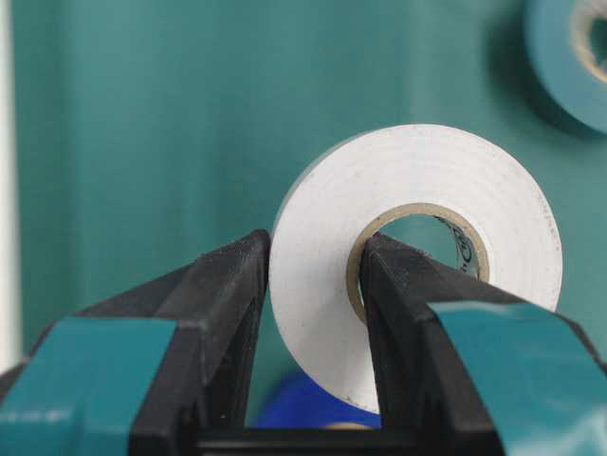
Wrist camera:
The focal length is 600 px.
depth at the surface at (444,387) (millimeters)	69
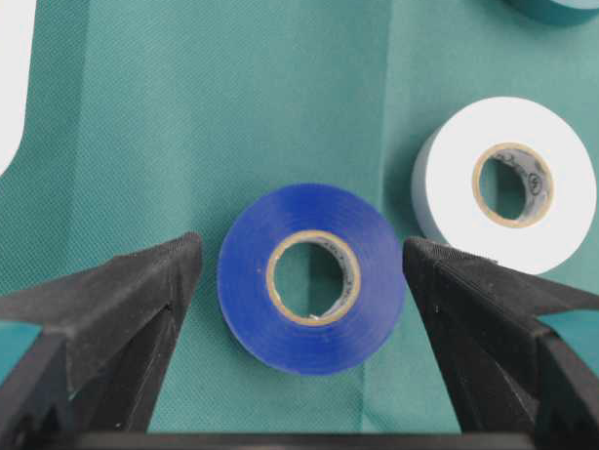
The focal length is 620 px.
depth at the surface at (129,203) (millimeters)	240
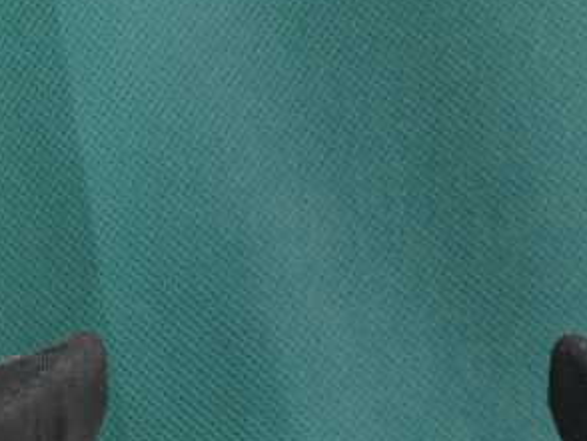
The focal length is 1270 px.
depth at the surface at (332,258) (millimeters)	224
